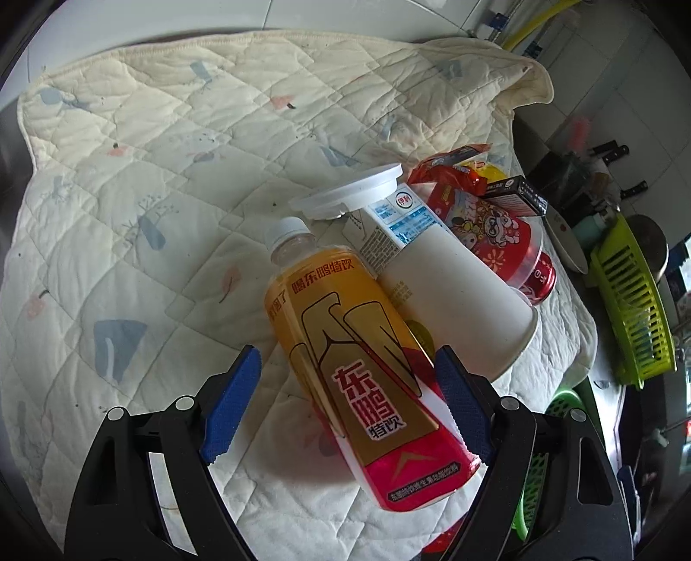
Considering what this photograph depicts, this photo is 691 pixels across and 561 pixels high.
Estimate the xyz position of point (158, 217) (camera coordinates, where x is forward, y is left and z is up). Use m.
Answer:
(0.170, 0.151, 0.049)

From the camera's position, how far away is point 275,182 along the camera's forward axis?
229 millimetres

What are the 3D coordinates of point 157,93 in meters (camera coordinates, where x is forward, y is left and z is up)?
(0.184, 0.212, 0.206)

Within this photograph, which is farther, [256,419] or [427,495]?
[256,419]

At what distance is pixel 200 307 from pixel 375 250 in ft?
0.435

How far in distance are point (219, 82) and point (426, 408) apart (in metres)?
0.356

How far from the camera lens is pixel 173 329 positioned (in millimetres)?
141

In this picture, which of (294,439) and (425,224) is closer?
(294,439)

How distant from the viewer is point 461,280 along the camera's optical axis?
0.128 m

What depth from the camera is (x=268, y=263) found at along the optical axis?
0.188 metres

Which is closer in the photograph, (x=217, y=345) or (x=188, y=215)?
(x=217, y=345)

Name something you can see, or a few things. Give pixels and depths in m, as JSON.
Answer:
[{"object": "white paper cup", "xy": [458, 298], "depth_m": 0.125}, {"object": "white lid", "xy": [346, 190], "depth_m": 0.169}, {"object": "quilted cloth", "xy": [173, 181], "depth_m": 0.190}, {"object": "red cola can", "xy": [540, 276], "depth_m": 0.213}, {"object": "milk carton", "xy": [397, 225], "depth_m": 0.195}]

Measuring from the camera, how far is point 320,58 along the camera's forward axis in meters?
0.252

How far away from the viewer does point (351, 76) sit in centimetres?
29.0

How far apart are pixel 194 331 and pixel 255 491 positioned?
10.7 cm

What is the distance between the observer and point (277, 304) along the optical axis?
0.136 metres

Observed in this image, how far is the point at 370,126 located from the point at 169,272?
307 millimetres

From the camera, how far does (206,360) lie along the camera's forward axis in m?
0.141
